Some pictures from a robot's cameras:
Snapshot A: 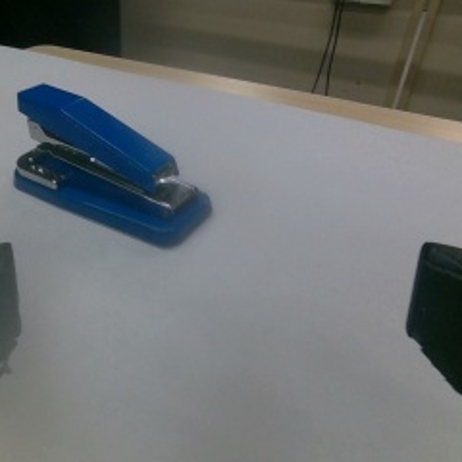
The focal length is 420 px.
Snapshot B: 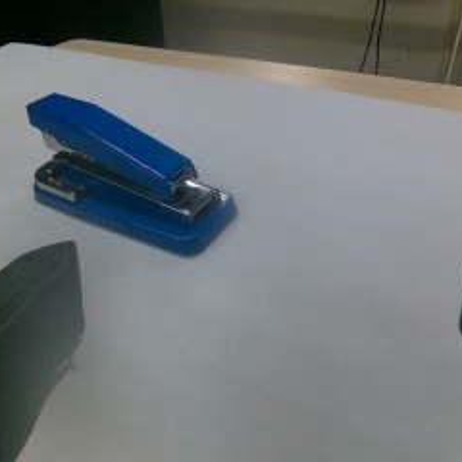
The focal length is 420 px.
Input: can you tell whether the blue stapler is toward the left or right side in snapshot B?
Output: left
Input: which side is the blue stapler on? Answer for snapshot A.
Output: left
